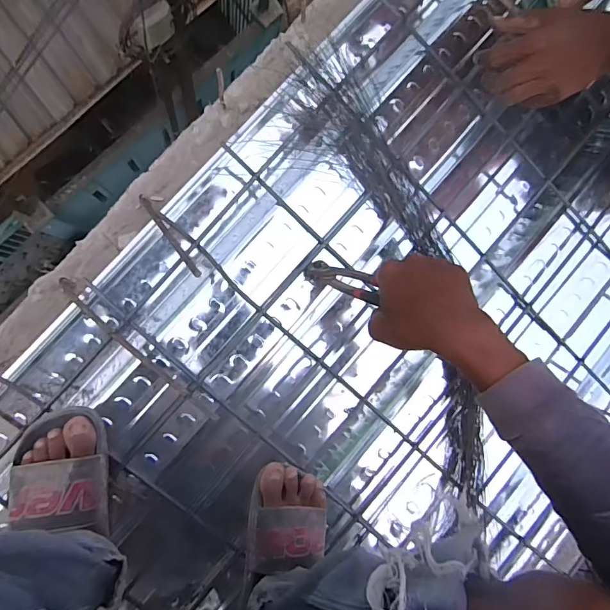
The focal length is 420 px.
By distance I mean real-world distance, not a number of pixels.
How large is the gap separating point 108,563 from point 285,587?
8.11 inches

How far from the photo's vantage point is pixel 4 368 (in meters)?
0.587

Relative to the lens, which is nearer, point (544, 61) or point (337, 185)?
point (544, 61)

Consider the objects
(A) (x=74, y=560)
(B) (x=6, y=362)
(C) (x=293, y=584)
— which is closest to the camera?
(A) (x=74, y=560)

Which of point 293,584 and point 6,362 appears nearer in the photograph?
point 293,584

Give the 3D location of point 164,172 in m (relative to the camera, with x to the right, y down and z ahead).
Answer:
(-0.207, -0.196, 0.621)

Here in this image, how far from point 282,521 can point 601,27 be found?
2.271 feet

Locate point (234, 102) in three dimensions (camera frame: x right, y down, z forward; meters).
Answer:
(-0.106, -0.303, 0.630)

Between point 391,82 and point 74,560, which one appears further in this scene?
point 391,82

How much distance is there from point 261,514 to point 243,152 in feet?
1.703

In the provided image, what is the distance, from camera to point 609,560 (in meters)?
0.298

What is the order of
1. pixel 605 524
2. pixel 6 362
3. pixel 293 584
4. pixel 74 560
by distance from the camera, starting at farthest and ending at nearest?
pixel 6 362 > pixel 293 584 > pixel 74 560 > pixel 605 524

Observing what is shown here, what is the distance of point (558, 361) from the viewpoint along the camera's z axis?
0.784 metres

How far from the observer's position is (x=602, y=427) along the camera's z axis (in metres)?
0.311

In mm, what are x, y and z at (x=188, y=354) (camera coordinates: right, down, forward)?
(-160, 67, 573)

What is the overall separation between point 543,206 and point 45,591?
841 mm

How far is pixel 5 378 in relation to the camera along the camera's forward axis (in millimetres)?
568

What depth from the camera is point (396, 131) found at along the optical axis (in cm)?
61.5

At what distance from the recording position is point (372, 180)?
1.972 feet

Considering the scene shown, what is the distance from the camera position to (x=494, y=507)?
732 millimetres

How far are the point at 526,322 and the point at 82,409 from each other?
26.05 inches

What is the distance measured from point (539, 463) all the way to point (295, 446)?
39.1 cm

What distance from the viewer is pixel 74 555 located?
1.464ft
